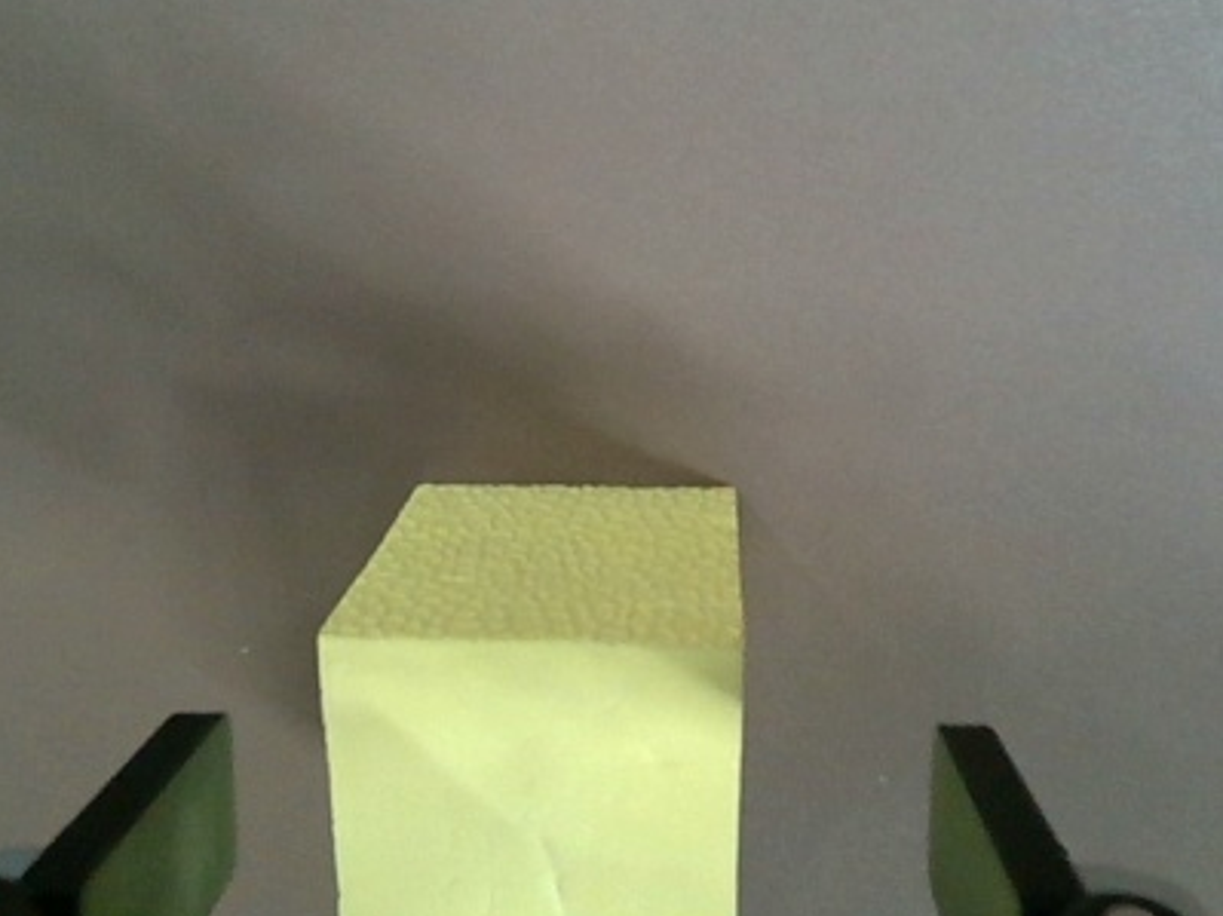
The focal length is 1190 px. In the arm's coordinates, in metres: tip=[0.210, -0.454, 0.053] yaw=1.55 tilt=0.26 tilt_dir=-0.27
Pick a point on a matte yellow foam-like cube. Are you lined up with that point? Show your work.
Matte yellow foam-like cube: at (531, 657)
Where the gripper would land: (587, 771)
Gap right in the image ≈ -0.007 m
Gap up in the image ≈ 0.018 m
Image right, in the arm's axes = (cos(yaw), sin(yaw)) = (cos(1.55), sin(1.55)) = (0.021, 1.000)
Image up, in the arm's axes = (-sin(yaw), cos(yaw)) = (-1.000, 0.021)
Move = gap right × image right + gap up × image up = -0.007 × (0.021, 1.000) + 0.018 × (-1.000, 0.021) = (-0.018, -0.007) m
New position = tip + move = (0.210, -0.454) + (-0.018, -0.007) = (0.192, -0.461) m
Distance to move = √((-0.018)² + (-0.007)²) = 0.019 m
Lined up (within 0.02 m)? 0.019 < 0.02, so yes
